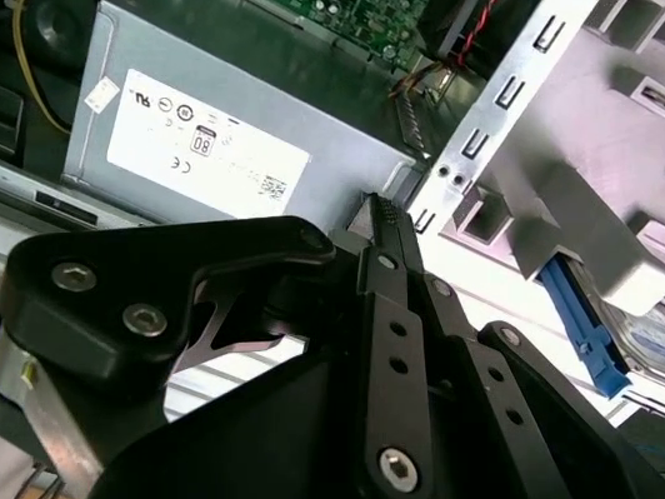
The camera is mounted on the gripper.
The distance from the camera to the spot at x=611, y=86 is 32.9cm.
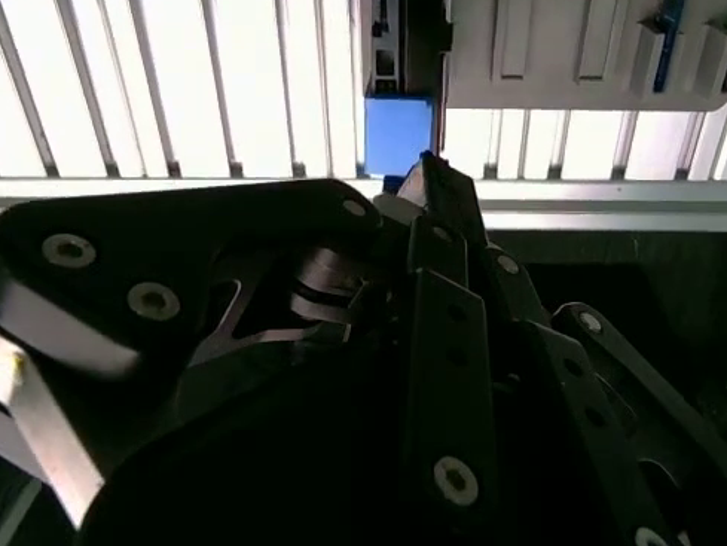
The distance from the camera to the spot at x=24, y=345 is 7.6cm.
